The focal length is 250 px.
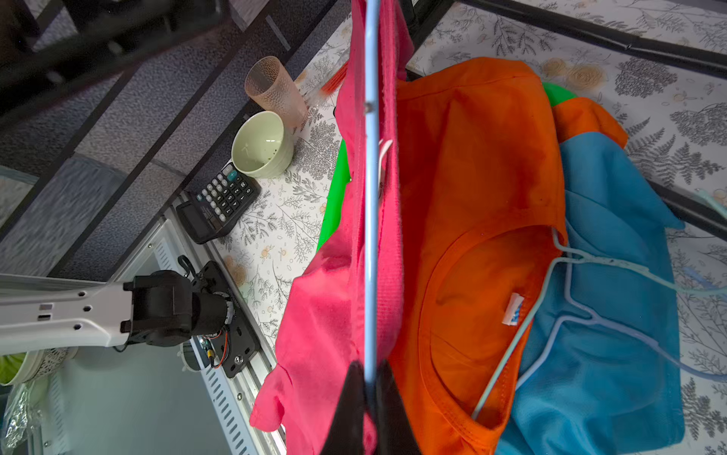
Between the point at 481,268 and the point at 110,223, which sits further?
the point at 110,223

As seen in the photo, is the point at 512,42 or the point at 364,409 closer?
the point at 364,409

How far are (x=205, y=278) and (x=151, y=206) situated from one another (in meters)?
0.240

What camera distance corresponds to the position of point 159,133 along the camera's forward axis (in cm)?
50.1

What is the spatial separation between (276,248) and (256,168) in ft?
0.506

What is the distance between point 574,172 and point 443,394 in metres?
0.211

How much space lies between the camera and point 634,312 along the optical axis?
0.186 meters

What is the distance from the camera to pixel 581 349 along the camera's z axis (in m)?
0.185

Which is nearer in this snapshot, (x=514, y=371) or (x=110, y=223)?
(x=514, y=371)

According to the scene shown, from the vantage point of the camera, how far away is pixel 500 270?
0.230 m

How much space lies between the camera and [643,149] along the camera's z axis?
29.7 cm

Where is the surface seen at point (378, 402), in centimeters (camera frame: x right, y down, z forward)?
(0.3, 4.4, 7.0)

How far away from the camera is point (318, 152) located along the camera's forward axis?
1.558ft

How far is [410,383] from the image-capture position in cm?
22.2

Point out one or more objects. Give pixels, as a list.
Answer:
- pale blue wire hanger (370, 236)

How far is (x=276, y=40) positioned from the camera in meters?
0.544

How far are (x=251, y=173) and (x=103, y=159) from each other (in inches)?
11.38

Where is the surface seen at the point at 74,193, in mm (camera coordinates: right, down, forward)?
(-538, -61, 467)
